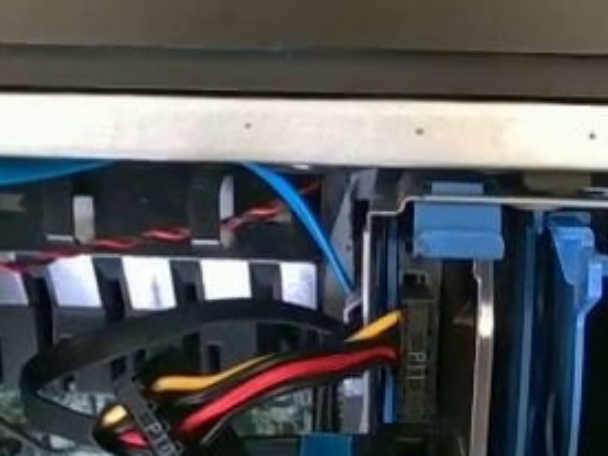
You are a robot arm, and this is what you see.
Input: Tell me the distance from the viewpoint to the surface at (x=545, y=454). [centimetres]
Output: 20.7
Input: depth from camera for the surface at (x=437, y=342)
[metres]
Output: 0.166
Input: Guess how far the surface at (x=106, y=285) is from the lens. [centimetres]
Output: 23.3
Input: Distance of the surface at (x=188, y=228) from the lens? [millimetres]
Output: 214
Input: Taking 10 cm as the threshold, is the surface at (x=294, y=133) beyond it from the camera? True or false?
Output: True
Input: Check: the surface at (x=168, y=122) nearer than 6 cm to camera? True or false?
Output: False
